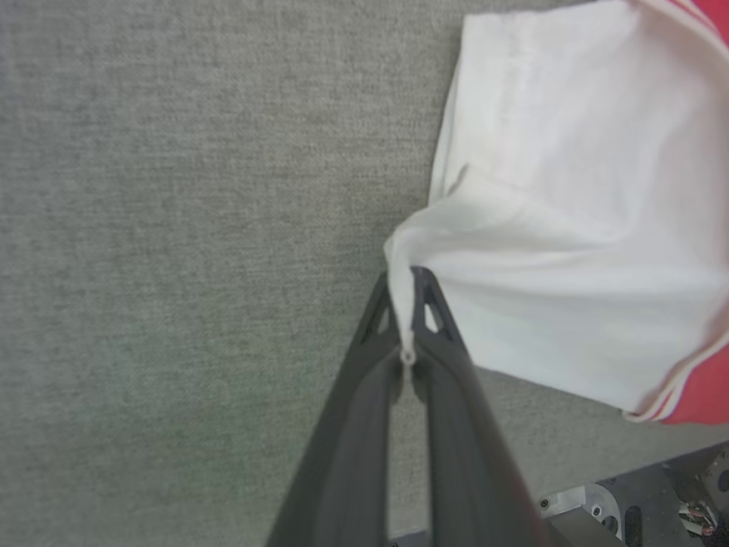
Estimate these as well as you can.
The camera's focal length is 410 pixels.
est. distance the surface at (273, 121) to the surface at (29, 266)	67 mm
direct distance the surface at (669, 340)–the surface at (178, 194)	160 mm
camera-nearest of the surface at (554, 414) and the surface at (199, 273)	the surface at (199, 273)
the surface at (151, 137) depth from viewpoint	98 mm
camera-to-surface at (669, 340) distance	133 mm
depth of the surface at (29, 266)	98 mm
the surface at (554, 414) to the surface at (199, 273) dist	125 mm
the surface at (178, 194) camera range	101 mm
